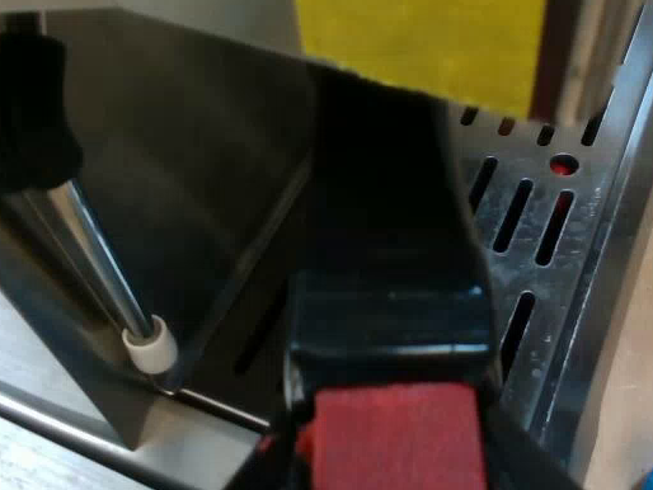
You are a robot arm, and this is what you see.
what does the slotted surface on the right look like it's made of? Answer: it seems to be made of metal, probably stainless steel.
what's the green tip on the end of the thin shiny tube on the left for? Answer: the tip is white, not green
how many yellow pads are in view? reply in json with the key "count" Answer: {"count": 1}
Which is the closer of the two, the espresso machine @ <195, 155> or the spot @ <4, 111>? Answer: spot @ <4, 111>
